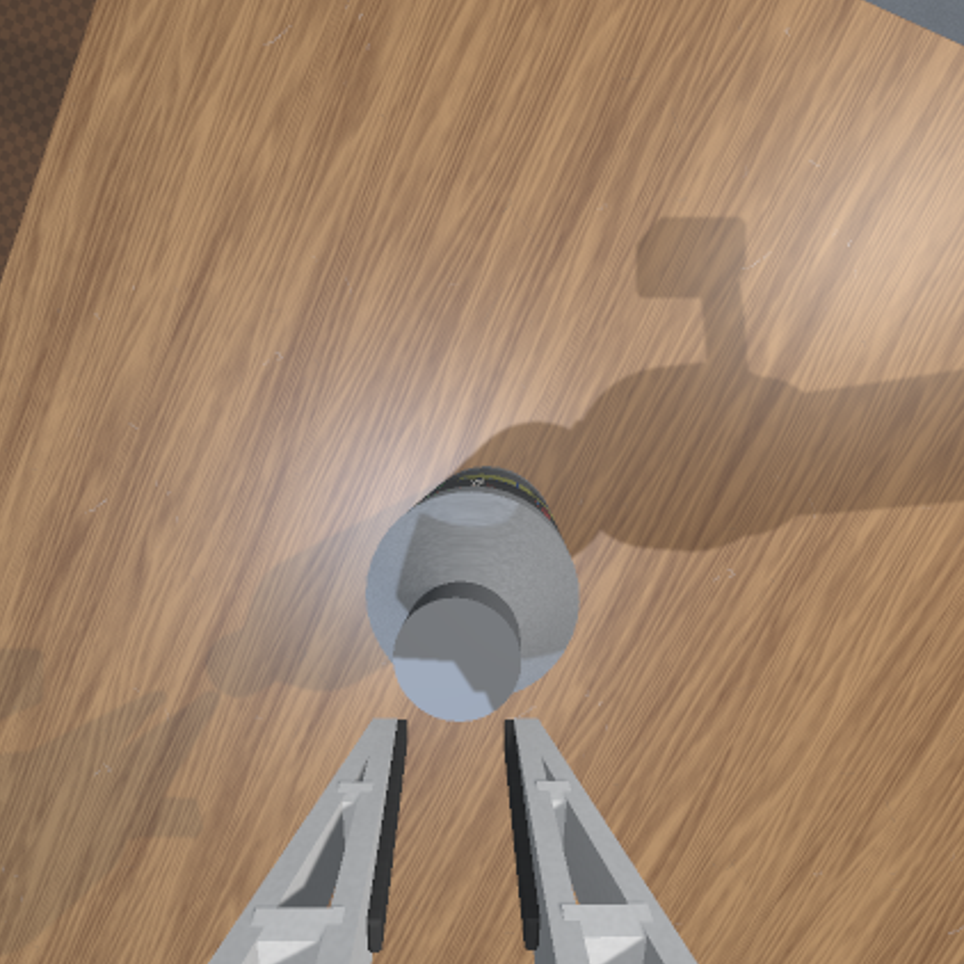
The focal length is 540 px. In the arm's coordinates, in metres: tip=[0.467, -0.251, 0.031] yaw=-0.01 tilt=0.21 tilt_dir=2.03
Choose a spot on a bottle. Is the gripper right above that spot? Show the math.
Bottle: pixel (469, 622)
Where the gripper would land: (468, 657)
Gap right in the picture ≈ 0.000 m
Gap up in the picture ≈ 0.009 m
Picture right, in the arm's axes = (cos(yaw), sin(yaw)) = (cos(-0.01), sin(-0.01)) = (1.000, -0.010)
Picture up, in the arm's axes = (-sin(yaw), cos(yaw)) = (0.010, 1.000)
Move = gap right · picture right + gap up · picture up = 0.000 · (1.000, -0.010) + 0.009 · (0.010, 1.000) = (0.000, 0.009) m
Target = tip + move = (0.467, -0.251) + (0.000, 0.009) = (0.467, -0.242) m
Distance to move = √(0.000² + 0.009²) = 0.009 m
Lined up (within 0.02 m)? 0.009 < 0.02, so yes
